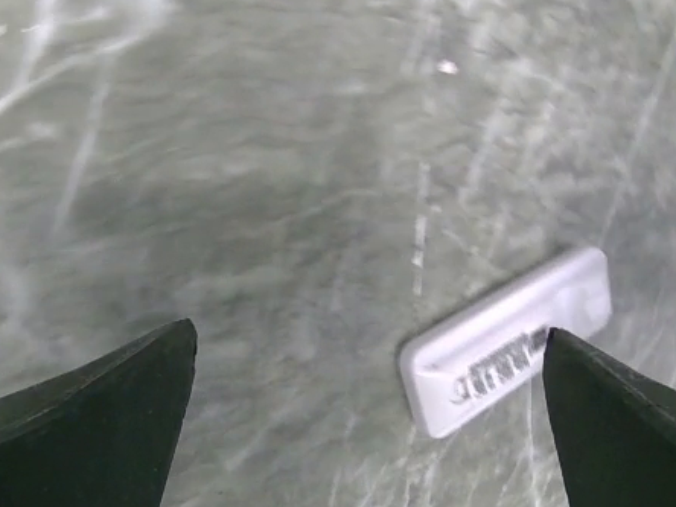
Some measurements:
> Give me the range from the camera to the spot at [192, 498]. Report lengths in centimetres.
23.2 centimetres
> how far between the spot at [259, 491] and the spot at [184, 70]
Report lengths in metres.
0.164 metres
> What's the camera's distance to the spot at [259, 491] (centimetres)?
24.5 centimetres
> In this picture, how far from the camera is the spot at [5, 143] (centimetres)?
18.5 centimetres
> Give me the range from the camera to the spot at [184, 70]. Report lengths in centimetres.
20.6 centimetres
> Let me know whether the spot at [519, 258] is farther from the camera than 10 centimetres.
Yes
